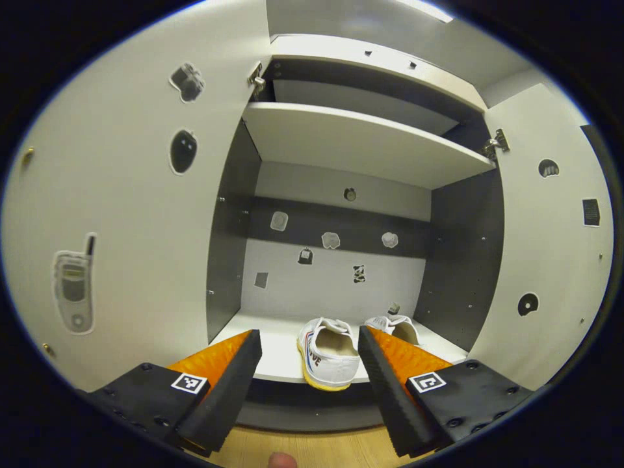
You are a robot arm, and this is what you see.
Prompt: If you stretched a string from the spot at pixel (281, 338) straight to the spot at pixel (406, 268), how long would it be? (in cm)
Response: Close to 39.1 centimeters.

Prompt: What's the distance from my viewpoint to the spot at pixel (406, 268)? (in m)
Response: That's 0.535 meters.

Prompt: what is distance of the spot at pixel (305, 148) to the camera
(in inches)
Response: Maybe 16.2 inches.

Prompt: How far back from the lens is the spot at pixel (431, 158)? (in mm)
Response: Roughly 349 millimeters from the viewpoint.

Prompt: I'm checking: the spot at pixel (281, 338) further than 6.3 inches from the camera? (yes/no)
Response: Yes.

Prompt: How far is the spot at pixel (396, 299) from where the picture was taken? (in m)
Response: Somewhere near 0.537 meters.

